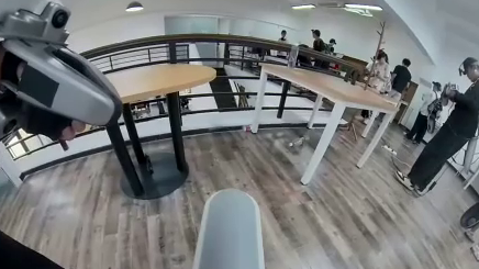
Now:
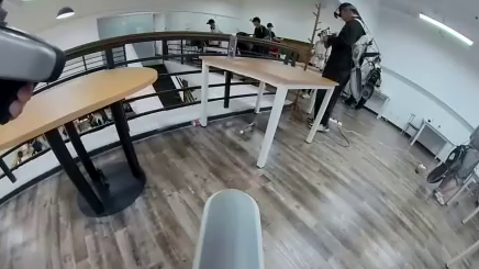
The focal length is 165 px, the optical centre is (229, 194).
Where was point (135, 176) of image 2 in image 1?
[179, 168]
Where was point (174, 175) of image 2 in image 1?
[216, 174]
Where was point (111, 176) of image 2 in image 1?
[157, 164]
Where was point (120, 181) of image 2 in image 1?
[164, 170]
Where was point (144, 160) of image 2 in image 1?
[190, 155]
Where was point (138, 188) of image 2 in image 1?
[180, 180]
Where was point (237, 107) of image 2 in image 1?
[291, 119]
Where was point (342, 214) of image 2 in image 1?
[380, 251]
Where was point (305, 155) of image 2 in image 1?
[354, 180]
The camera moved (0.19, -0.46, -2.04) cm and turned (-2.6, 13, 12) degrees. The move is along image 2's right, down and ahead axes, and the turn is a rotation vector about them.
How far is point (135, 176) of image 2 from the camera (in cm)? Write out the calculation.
Match in image 1: (179, 168)
Lens distortion: too large to triangulate
Depth by eye ≈ 120.5 cm
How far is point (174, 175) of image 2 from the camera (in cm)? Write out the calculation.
Match in image 1: (216, 174)
Lens distortion: small
With the camera's turn undone = (216, 174) rotated by (2.6, -13, -12) degrees = (172, 173)
Disparity in x = 172 - 174 = -2 px, too small to triangulate
Depth by eye ≈ 129.3 cm
